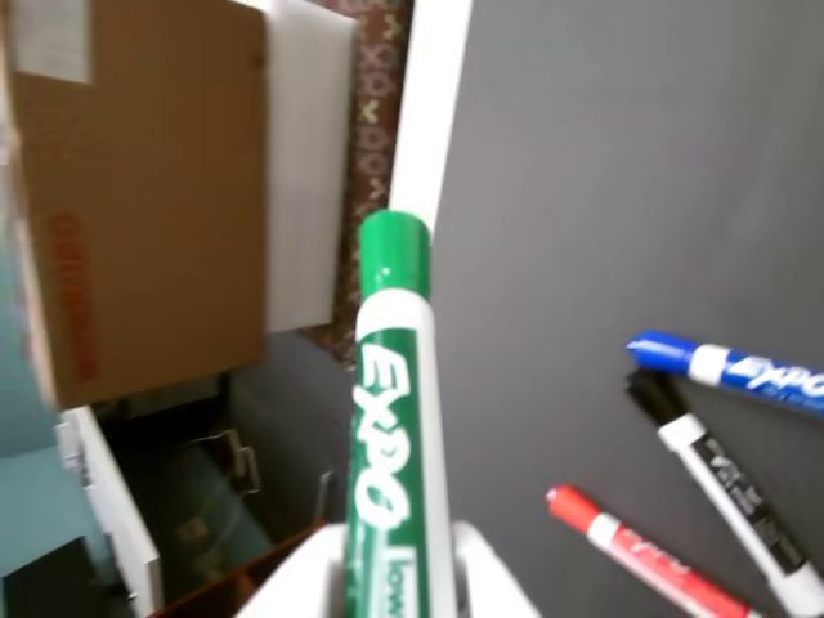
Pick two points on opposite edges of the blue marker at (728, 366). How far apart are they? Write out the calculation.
True size ≈ 1.6 cm
Edge pixels: (724, 384), (733, 350)
Size in pixels = √((733 − 724)² + (384 − 350)²) = 35 px
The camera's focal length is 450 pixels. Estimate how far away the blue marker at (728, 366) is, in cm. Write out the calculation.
Distance from the camera = focal length × true size ÷ size in pixels = 450 × 1.6 ÷ 35 = 20.6 cm
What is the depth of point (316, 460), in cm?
187.7
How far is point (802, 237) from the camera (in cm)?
18.6
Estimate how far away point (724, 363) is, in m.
0.201
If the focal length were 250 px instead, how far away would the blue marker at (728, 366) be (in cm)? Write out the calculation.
Distance from the camera = focal length × true size ÷ size in pixels = 250 × 1.6 ÷ 35 = 11.4 cm
